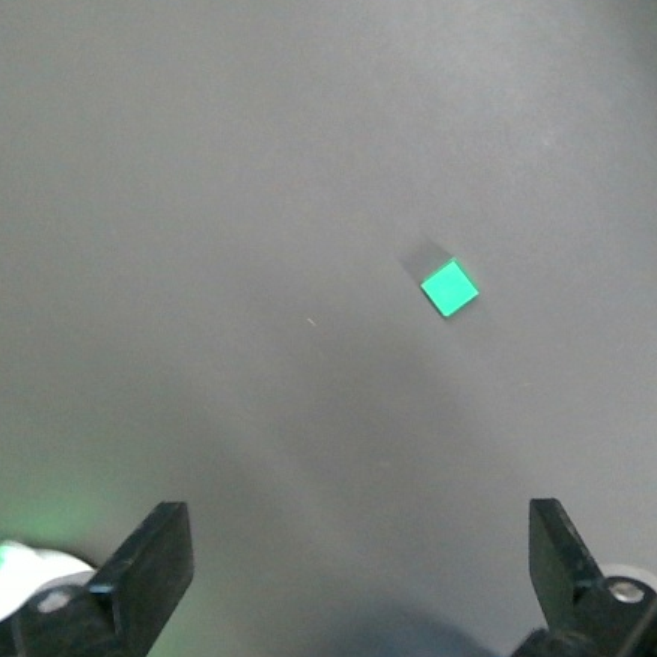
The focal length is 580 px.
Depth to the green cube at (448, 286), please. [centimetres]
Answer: The green cube at (448, 286) sits 53.1 cm from the camera.
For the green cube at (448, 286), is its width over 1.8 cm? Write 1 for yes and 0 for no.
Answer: 1
